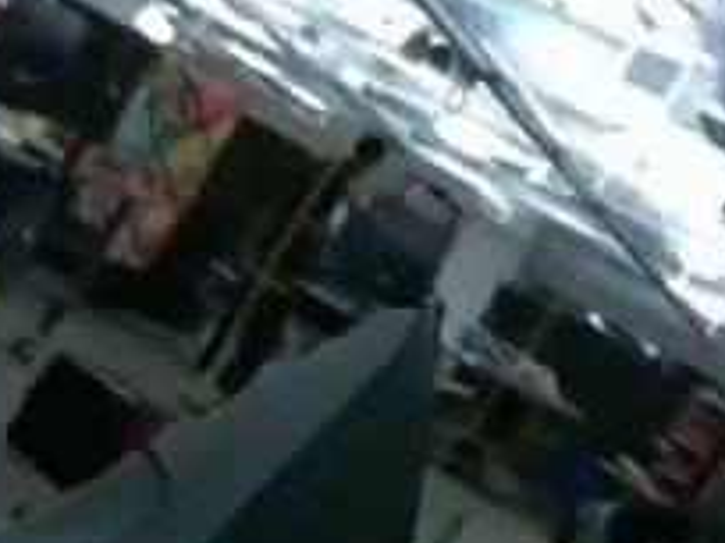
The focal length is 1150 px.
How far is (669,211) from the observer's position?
507.1 centimetres

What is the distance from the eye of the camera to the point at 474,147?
5.300 meters

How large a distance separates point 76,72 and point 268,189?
3.201 feet

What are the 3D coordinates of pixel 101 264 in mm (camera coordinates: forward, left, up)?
(5585, 1123, 49)

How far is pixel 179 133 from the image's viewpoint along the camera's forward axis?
5537mm

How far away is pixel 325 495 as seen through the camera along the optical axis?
8.4cm

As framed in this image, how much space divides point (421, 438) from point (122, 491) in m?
0.034

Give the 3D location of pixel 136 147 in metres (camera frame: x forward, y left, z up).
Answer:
(5.554, 0.982, 0.576)

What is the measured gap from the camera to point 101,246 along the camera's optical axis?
557.2 centimetres

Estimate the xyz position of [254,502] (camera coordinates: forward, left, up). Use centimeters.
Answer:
(7.5, 0.6, -1.4)

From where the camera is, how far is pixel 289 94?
5.445 metres

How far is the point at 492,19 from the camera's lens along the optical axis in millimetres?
5119

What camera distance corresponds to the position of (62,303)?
221.12 inches

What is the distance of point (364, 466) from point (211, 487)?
18 millimetres

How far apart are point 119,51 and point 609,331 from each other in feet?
7.970

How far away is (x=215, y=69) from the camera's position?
5511mm

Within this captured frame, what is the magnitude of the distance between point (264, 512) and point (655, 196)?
5.184 metres
